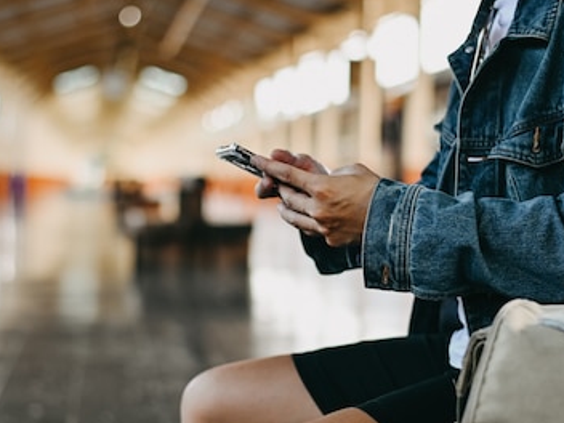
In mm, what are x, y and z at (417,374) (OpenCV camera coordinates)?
(201, 242, 1531)

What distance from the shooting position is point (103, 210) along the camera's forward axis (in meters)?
28.2

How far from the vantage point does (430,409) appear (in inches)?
49.7

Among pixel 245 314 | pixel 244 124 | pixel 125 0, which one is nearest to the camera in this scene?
pixel 245 314

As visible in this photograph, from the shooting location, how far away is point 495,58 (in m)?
1.35

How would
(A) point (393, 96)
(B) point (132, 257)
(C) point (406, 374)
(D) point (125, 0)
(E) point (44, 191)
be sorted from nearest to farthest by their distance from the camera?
(C) point (406, 374)
(B) point (132, 257)
(A) point (393, 96)
(D) point (125, 0)
(E) point (44, 191)

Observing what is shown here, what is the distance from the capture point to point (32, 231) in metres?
16.3

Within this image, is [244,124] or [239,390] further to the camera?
[244,124]

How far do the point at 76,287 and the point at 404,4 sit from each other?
10.9m

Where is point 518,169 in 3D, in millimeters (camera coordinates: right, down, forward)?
(295, -53, 1302)

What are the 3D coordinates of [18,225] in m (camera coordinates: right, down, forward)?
(-4.82, 0.25, 18.54)

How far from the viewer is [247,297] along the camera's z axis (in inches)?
293

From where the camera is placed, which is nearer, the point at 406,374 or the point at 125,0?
the point at 406,374

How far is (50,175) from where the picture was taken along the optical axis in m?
51.3

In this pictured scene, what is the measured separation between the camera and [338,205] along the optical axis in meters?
1.27

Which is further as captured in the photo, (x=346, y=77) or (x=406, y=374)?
(x=346, y=77)

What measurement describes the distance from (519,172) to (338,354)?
424 millimetres

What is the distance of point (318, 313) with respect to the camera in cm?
645

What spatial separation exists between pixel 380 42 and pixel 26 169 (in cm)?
2218

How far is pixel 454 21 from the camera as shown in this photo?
1539 cm

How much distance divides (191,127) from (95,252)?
38.7 meters

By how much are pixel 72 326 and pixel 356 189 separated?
485 cm

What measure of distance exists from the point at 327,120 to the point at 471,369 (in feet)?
76.6
